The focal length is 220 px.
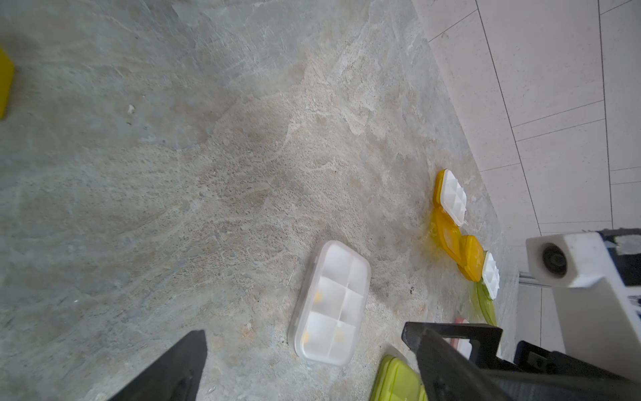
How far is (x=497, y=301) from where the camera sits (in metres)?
0.55

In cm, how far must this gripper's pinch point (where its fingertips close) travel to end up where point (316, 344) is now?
11.1

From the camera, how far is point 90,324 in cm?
11.4

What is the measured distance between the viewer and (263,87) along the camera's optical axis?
7.34 inches

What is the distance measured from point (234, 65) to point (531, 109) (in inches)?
21.71

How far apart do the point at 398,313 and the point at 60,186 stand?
319mm

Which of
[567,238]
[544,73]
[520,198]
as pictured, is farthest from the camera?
[520,198]

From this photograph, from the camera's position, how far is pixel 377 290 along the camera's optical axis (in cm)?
25.9

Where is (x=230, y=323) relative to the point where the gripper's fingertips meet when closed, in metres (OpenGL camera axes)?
(-0.056, -0.023, -0.061)

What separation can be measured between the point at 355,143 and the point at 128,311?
0.23 meters

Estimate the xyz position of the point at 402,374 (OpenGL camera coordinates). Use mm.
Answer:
(103, -173, -252)

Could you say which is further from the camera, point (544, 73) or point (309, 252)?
point (544, 73)

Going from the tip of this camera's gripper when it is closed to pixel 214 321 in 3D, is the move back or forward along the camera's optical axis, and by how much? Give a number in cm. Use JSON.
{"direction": "forward", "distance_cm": 5.5}

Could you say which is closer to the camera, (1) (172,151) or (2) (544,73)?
(1) (172,151)

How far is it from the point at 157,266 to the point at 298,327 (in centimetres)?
11.0

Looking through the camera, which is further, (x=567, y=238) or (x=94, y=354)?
(x=567, y=238)

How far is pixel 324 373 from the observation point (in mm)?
205

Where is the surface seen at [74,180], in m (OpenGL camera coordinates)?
(-0.121, 0.015, -0.114)

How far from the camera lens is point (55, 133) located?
0.365 ft

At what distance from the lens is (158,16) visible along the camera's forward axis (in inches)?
5.64

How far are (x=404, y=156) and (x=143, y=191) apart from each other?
30.7 cm

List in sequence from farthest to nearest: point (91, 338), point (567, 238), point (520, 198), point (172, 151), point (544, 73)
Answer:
point (520, 198), point (544, 73), point (567, 238), point (172, 151), point (91, 338)

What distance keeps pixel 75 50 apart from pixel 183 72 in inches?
1.99

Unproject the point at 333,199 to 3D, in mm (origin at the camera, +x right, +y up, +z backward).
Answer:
(23, 10, -227)

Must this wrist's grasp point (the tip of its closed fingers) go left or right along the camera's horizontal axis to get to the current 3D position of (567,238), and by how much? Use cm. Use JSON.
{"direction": "right", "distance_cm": 18.7}

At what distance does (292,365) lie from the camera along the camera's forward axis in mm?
185

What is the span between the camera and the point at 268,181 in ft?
0.60
